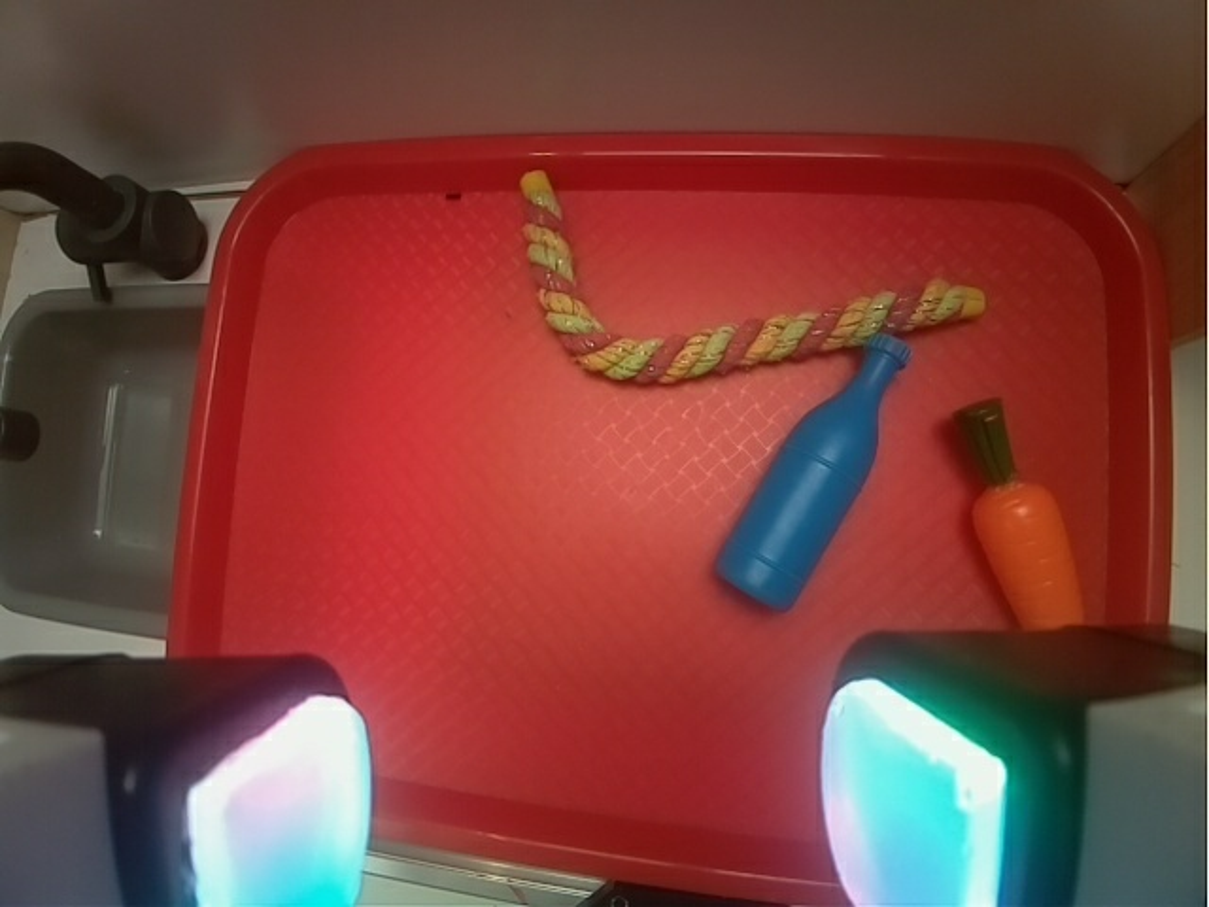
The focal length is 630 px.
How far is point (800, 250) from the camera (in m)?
0.25
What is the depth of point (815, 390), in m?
0.25
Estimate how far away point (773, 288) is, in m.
0.25
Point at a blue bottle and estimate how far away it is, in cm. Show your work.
Pixel: (809, 486)
Endpoints: (746, 594), (896, 340)
Span in the image = √((896 - 746)² + (594 - 340)²) = 295 px
Real span ≈ 10.9 cm
Distance from the camera = focal length · real span / span in the image = 630 · 10.9 / 295 = 23.3 cm
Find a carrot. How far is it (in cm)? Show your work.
Pixel: (1022, 539)
Endpoints: (974, 530), (1056, 504)
Span in the image = √((1056 - 974)² + (530 - 504)²) = 86 px
Real span ≈ 2.9 cm
Distance from the camera = focal length · real span / span in the image = 630 · 2.9 / 86 = 21.2 cm
